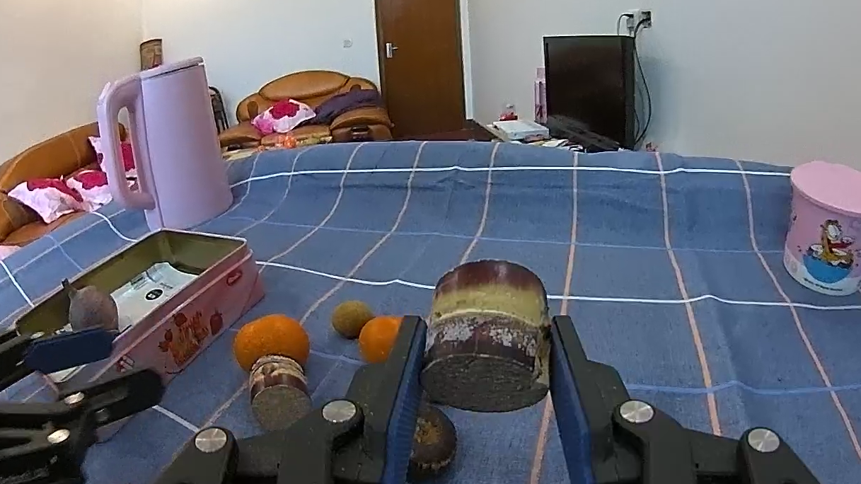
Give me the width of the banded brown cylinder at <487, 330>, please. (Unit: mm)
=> 30
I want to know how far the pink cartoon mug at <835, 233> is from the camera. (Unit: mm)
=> 249
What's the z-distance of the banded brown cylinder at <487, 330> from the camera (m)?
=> 0.098
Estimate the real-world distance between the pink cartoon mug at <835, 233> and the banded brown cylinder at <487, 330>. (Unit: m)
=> 0.307
